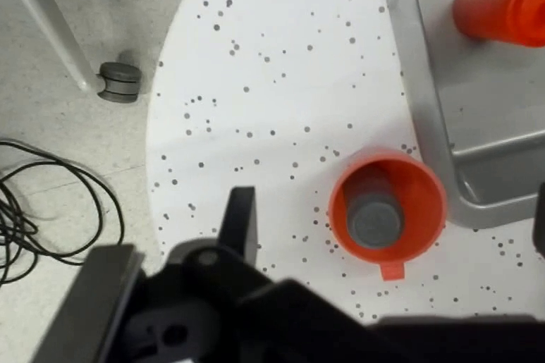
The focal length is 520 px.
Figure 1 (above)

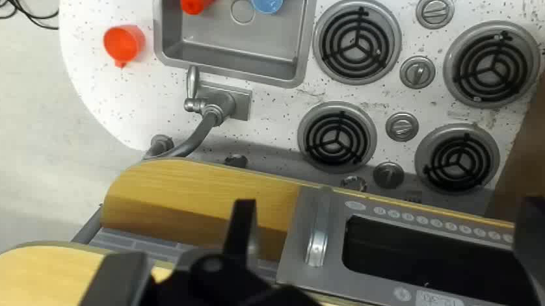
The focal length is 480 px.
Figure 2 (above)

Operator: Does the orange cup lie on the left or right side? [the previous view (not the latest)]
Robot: right
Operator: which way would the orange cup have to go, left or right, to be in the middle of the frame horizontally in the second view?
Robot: right
